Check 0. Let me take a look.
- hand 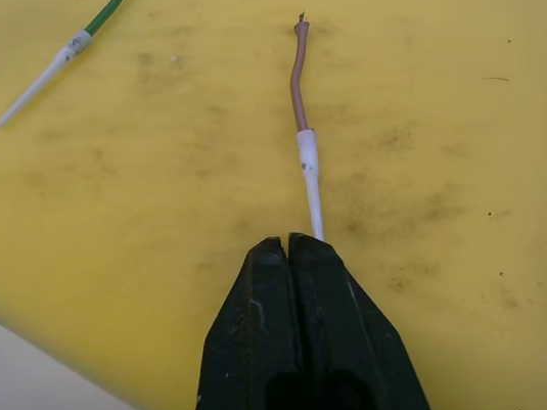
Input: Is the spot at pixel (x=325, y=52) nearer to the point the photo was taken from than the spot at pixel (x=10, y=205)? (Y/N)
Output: N.
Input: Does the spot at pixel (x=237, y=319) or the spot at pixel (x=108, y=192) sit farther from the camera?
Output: The spot at pixel (x=108, y=192).
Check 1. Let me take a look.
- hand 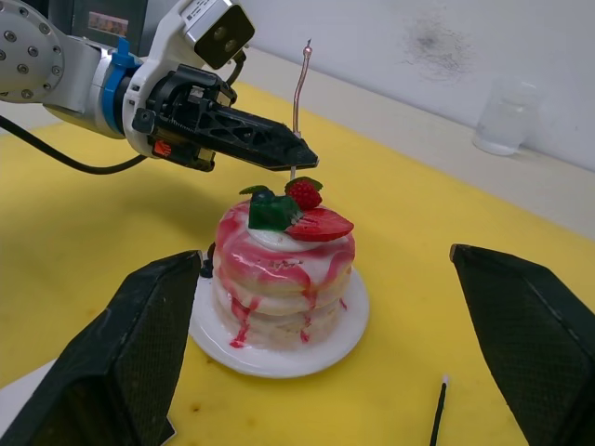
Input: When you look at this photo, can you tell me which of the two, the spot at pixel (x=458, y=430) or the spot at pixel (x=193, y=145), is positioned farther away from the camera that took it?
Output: The spot at pixel (x=193, y=145).
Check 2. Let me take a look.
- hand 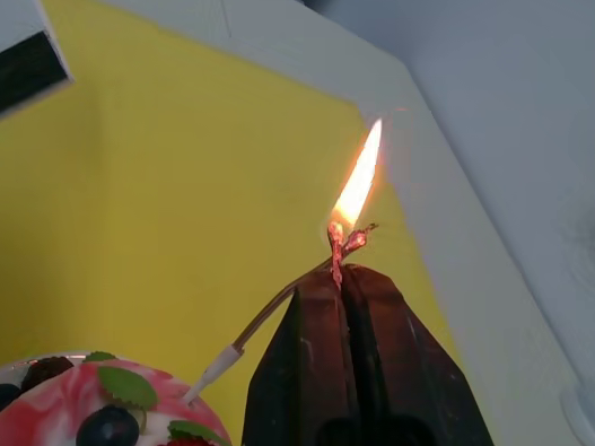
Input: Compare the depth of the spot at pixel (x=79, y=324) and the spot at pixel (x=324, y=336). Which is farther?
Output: The spot at pixel (x=79, y=324).
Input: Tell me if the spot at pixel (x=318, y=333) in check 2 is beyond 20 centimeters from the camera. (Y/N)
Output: N.
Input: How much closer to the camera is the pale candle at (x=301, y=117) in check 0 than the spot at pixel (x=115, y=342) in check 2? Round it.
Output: 8 centimeters.
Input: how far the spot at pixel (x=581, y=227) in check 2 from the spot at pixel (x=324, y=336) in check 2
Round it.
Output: 58 centimeters.
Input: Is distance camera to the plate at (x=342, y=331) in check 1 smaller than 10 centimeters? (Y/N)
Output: N.
